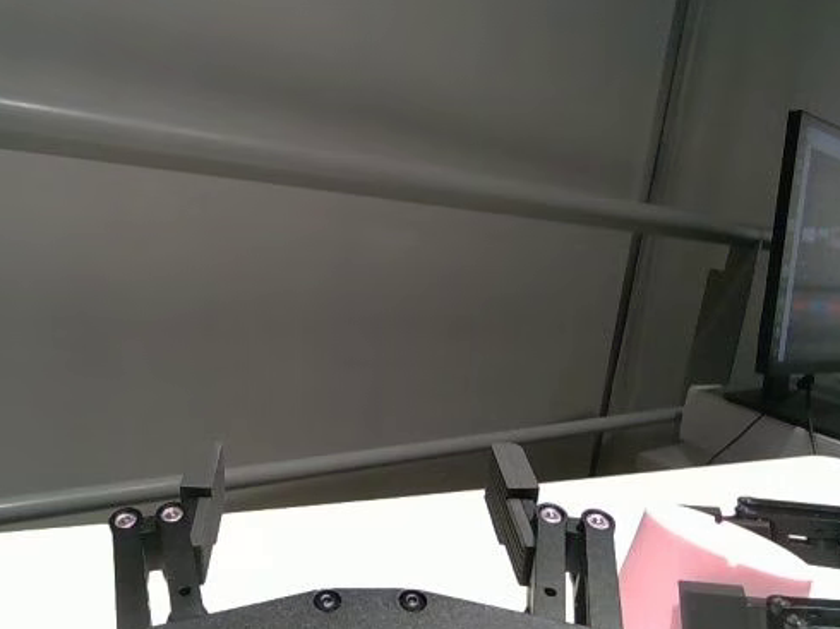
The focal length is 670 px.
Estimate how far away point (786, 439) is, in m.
1.048
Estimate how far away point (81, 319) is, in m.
0.790
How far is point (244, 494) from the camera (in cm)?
93.7
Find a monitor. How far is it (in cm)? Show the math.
Position in the image: (820, 285)
Opposite edges: (816, 119), (816, 371)
Size in the image = 371 - 119 = 252 px
Actual size ≈ 37.1 cm
Distance from the camera = focal length · actual size / size in the image = 670 · 37.1 / 252 = 98.6 cm
